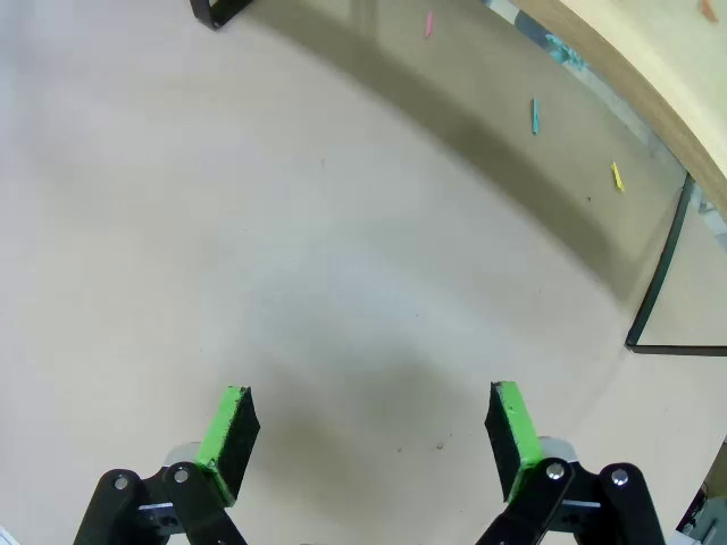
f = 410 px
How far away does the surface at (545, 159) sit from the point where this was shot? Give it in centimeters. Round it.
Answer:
27 cm.
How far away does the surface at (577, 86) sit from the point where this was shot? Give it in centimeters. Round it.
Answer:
29 cm.
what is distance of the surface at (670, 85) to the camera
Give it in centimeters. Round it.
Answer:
10 cm.
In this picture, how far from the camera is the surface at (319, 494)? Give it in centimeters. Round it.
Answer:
23 cm.
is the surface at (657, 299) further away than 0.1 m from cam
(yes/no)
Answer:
Yes.
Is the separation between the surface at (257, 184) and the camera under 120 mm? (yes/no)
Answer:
No.
